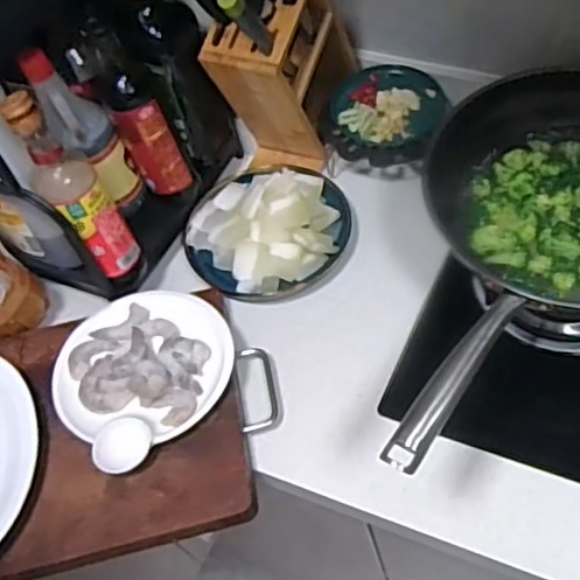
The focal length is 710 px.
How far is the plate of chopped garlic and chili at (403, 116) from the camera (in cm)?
94.5
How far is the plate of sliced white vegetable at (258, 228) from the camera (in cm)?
89.3
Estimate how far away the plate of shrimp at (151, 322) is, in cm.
78.0
